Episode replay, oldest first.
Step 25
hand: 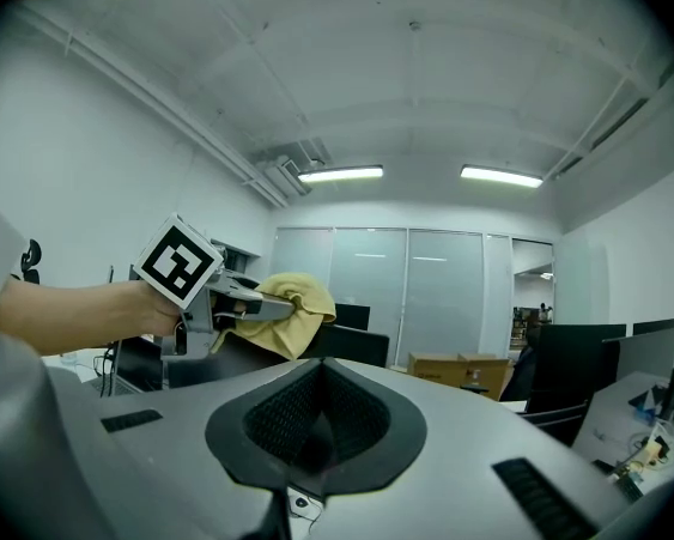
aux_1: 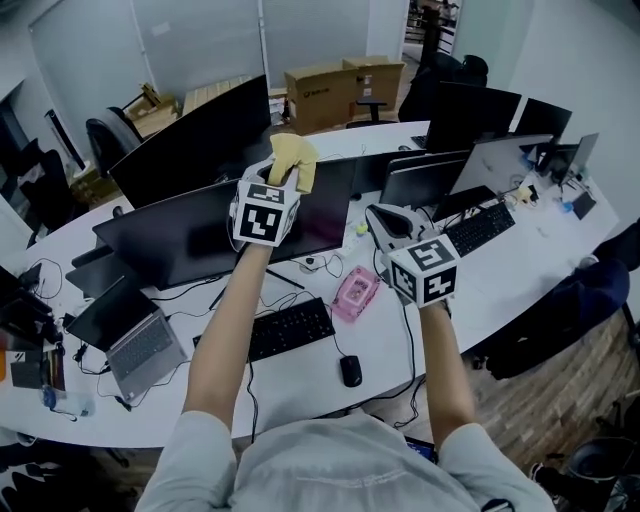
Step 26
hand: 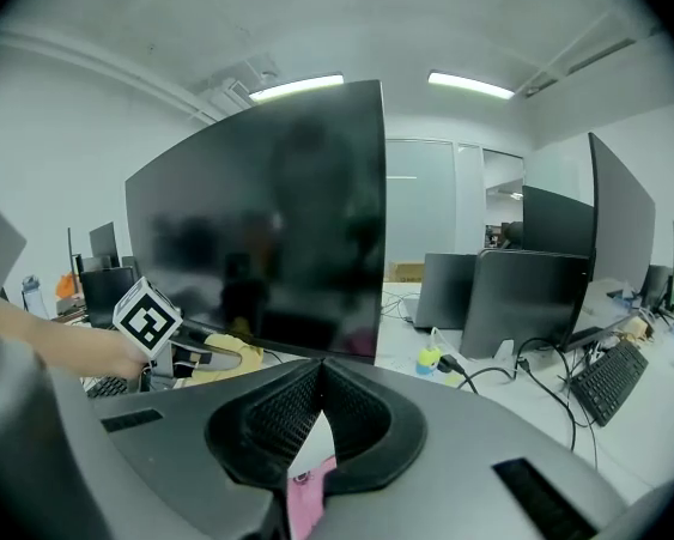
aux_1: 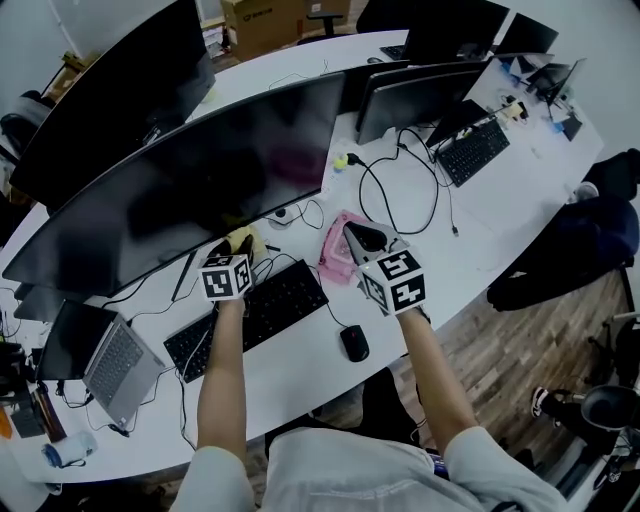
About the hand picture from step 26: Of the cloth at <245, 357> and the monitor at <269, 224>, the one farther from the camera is the cloth.
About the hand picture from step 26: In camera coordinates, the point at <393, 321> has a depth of 0.57m.
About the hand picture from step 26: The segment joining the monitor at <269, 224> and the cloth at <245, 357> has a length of 0.23m.
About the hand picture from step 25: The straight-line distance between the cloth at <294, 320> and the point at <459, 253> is 2.87m.
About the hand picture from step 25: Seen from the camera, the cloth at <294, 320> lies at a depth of 0.25m.
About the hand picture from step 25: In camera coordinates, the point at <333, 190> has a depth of 3.11m.
